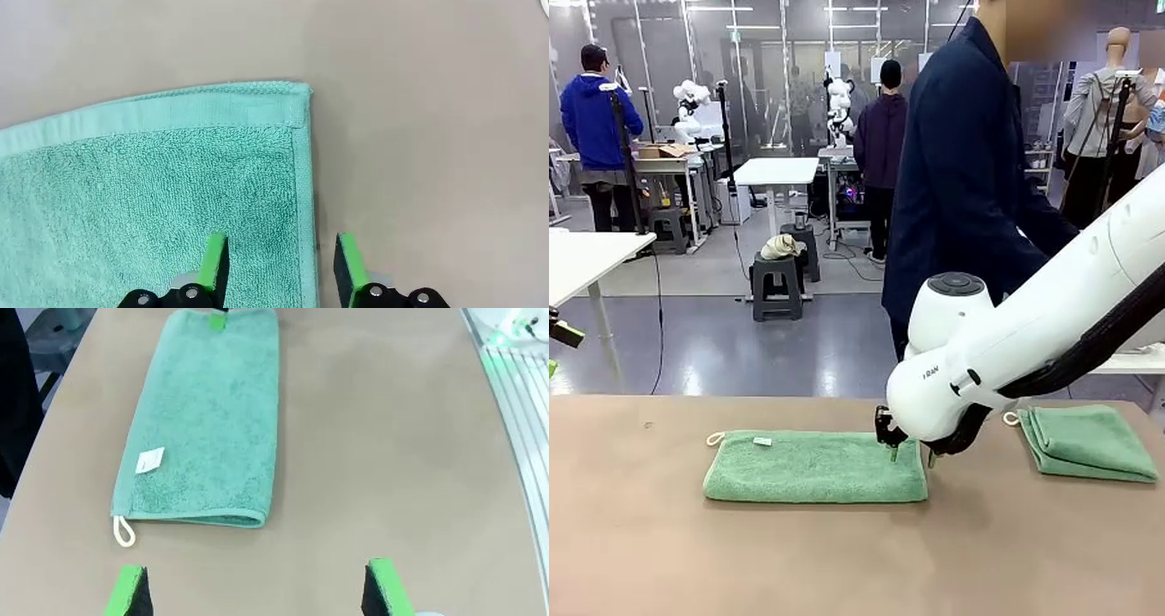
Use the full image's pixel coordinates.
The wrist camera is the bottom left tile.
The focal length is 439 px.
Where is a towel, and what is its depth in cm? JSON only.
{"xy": [204, 420], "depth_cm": 51.6}
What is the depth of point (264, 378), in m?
0.551
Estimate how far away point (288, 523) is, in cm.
44.1
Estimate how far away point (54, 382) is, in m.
1.655
